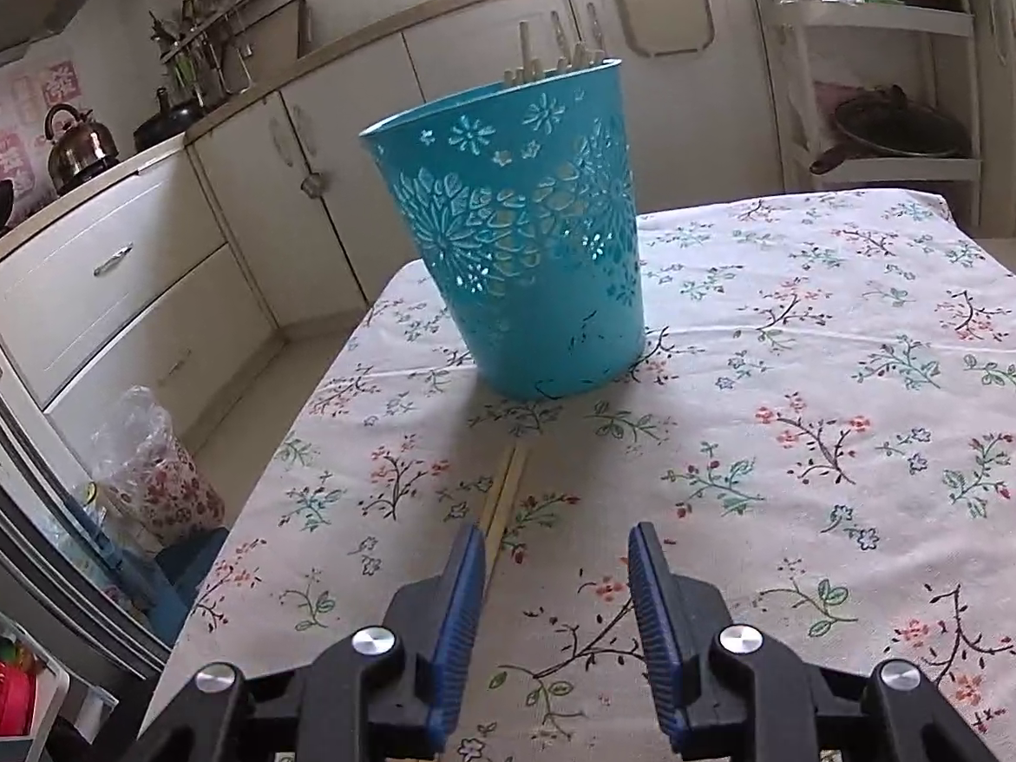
- Determine whether the blue basket @ (507, 183) is narrower than 50 millimeters.
- No.
- Looking at this photo, what's the depth of the pan @ (878, 124)?
- 778 millimeters.
